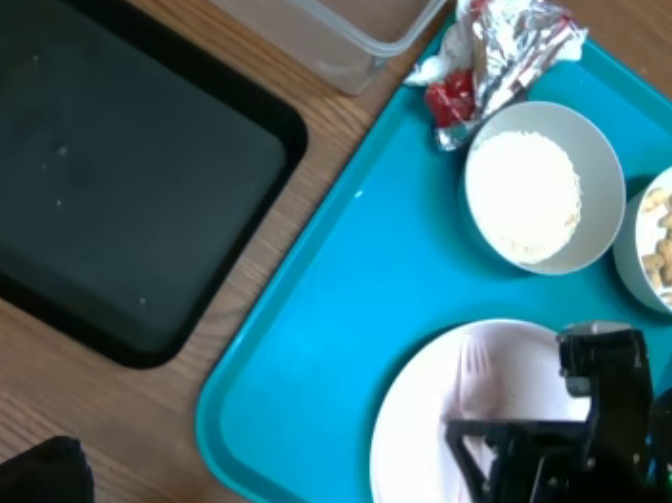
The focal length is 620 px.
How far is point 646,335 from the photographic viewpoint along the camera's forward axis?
459mm

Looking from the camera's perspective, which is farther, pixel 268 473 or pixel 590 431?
pixel 268 473

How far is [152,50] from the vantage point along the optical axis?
42.2cm

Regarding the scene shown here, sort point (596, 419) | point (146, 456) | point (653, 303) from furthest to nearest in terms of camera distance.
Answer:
1. point (653, 303)
2. point (146, 456)
3. point (596, 419)

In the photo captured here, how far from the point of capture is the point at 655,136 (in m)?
0.485

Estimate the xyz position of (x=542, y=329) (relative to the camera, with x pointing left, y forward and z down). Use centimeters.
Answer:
(-14.4, 42.3, 5.5)

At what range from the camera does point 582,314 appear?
45.2cm

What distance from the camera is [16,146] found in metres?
0.404

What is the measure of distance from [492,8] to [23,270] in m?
0.342

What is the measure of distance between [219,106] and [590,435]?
30.7 cm

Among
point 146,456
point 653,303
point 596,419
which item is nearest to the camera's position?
point 596,419

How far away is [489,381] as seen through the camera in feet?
1.399

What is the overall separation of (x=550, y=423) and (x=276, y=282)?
189mm

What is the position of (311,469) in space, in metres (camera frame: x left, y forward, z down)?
(0.015, 0.406, 0.142)

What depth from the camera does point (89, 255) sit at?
0.403 metres

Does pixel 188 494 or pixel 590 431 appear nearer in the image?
pixel 590 431

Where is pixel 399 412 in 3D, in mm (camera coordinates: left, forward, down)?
(-42, 409, 106)

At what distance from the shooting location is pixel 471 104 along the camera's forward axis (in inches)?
16.41

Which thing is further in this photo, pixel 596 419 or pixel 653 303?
pixel 653 303

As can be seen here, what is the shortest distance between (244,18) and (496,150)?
0.197 m

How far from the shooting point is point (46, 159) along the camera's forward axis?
0.407 metres

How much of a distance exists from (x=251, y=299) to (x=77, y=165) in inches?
5.47

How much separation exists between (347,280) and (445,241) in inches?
3.02
